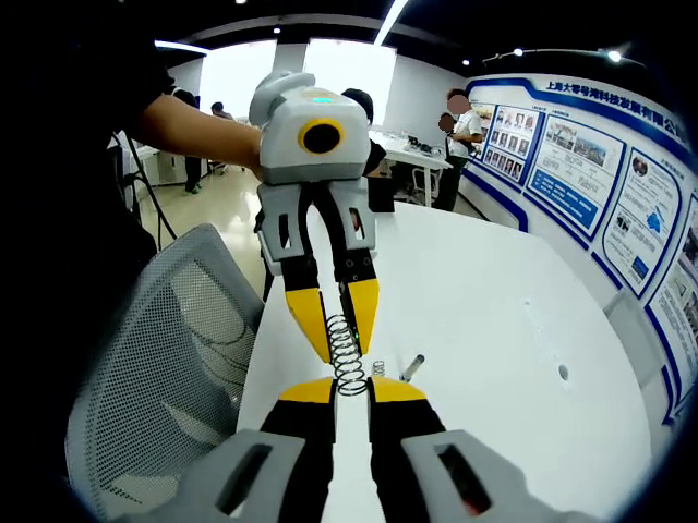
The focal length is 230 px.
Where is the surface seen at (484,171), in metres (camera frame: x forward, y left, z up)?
(3.003, -2.100, 1.572)

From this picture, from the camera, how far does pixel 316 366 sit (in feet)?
0.951

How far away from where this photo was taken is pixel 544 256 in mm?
730

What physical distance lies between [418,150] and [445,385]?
2.496 metres

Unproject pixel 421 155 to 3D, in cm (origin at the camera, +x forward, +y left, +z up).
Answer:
(201.7, -67.8, 114.1)

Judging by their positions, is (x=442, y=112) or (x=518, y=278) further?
(x=442, y=112)

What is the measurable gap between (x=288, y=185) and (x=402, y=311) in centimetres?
30.6

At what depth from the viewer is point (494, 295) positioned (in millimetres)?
469

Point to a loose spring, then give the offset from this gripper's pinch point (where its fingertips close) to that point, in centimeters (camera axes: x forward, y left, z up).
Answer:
(378, 369), offset (17.0, -3.1, -7.6)

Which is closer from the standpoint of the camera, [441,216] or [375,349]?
[375,349]

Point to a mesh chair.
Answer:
(165, 361)

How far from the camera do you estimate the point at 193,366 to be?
0.730 feet

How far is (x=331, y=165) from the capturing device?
14.9 cm

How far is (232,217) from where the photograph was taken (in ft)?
6.946

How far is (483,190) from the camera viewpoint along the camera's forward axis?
10.108 ft

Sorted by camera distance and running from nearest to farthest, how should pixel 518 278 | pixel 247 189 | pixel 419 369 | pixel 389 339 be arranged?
pixel 419 369 → pixel 389 339 → pixel 518 278 → pixel 247 189

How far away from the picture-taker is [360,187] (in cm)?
16.8

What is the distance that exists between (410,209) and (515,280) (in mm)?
425

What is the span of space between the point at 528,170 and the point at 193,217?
3982 mm
